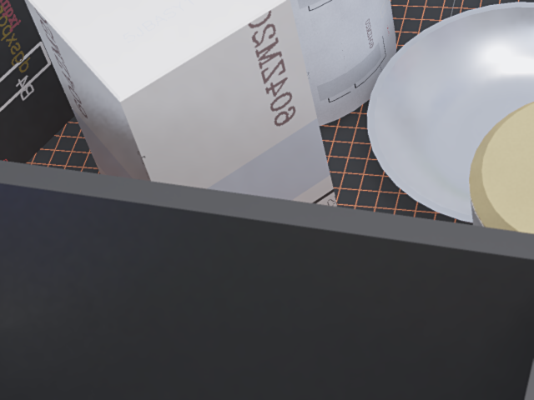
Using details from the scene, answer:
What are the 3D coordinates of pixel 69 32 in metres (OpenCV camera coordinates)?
(-0.065, -0.055, 0.451)

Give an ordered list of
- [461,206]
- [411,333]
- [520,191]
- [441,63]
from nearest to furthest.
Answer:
[411,333]
[520,191]
[461,206]
[441,63]

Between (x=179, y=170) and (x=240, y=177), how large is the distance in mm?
29

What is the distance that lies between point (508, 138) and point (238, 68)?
0.320 ft

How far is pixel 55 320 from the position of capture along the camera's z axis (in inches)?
16.37

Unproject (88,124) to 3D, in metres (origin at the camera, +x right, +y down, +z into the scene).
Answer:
(-0.066, -0.028, 0.505)

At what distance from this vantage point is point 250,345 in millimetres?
391

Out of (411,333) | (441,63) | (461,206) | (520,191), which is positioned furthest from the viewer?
(441,63)

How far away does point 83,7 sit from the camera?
457mm

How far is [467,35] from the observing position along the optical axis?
57.4 centimetres

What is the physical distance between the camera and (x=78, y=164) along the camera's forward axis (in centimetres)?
59.4

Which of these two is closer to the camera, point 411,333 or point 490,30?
point 411,333

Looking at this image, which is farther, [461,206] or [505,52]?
[505,52]

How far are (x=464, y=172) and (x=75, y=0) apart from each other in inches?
6.98

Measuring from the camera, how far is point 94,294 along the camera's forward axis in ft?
1.295

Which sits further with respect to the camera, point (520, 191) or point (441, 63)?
point (441, 63)

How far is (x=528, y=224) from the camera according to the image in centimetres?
38.1

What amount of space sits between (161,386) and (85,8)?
0.129m

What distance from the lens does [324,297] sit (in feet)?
1.171

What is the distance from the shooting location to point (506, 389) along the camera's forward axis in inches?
14.42

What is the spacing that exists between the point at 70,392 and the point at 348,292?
141mm

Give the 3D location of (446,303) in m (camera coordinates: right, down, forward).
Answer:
(0.045, 0.026, 0.342)
